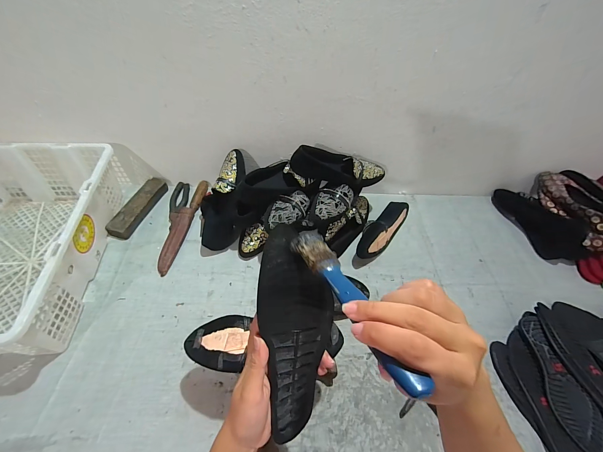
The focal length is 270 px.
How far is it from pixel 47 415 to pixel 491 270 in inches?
38.95

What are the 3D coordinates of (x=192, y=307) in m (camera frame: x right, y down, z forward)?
(-0.241, 0.181, 0.601)

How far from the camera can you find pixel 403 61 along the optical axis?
1.837 feet

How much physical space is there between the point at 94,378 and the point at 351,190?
64.5cm

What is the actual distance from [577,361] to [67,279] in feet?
3.326

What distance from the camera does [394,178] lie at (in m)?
0.834

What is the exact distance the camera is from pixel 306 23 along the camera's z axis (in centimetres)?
50.8

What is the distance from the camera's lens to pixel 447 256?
0.743m

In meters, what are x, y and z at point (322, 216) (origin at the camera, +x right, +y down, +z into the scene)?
(0.048, -0.023, 0.627)

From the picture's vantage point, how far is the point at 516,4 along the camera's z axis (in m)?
0.502

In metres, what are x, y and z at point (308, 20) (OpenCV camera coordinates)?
(0.012, -0.383, 0.503)

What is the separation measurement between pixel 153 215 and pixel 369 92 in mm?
643

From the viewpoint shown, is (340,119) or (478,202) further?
(478,202)

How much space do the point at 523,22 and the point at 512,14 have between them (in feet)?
0.099

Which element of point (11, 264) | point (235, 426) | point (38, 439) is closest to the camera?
point (235, 426)

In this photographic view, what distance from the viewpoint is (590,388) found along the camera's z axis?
19.79 inches

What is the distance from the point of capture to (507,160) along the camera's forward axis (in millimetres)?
810

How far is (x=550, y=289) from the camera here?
0.698 meters

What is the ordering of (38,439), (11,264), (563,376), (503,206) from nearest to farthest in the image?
(38,439) < (563,376) < (11,264) < (503,206)

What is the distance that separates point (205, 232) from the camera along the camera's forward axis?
2.182 feet

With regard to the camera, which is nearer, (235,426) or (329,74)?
(235,426)

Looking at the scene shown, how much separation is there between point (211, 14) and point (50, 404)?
74.3 centimetres

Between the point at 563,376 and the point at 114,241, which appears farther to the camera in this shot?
the point at 114,241
